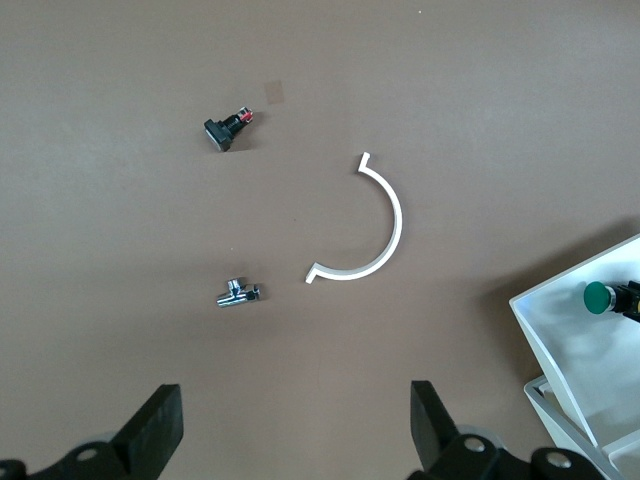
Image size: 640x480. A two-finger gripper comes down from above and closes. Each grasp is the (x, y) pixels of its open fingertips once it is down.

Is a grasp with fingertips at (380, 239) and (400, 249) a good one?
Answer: Yes

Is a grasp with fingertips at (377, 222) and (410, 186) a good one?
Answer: Yes

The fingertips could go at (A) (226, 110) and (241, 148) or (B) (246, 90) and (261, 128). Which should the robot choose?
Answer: A

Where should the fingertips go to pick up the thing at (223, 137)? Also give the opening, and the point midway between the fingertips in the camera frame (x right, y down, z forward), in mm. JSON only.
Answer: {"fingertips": [[210, 111], [243, 146]], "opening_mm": 62, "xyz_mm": [-128, -154, 517]}

